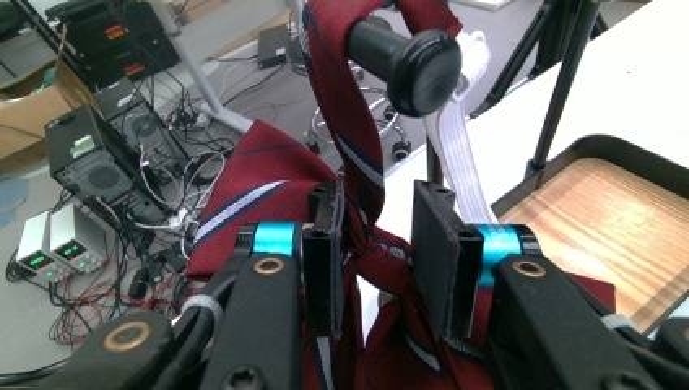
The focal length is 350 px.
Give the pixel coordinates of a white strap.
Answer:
(460, 138)

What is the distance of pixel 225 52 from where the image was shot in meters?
2.210

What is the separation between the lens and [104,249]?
4.183 ft

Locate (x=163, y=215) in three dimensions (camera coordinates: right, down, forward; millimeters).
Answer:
(-665, 74, 1289)

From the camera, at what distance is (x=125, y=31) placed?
6.645ft

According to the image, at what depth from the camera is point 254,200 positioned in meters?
0.115

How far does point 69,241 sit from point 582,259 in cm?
140.8

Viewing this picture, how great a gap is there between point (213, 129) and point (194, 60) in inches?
12.68

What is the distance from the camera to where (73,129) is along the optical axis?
3.863 feet

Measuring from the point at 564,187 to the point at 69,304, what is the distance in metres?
1.474

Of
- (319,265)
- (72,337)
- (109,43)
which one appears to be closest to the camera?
(319,265)

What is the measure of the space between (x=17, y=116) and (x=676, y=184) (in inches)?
91.40

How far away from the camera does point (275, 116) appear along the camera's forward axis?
1.633 m

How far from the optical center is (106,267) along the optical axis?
4.093ft

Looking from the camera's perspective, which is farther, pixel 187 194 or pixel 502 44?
pixel 502 44

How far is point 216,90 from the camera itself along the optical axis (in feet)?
6.361

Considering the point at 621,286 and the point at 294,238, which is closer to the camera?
the point at 294,238

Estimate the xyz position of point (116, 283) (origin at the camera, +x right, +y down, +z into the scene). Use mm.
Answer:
(-772, 299, 1182)
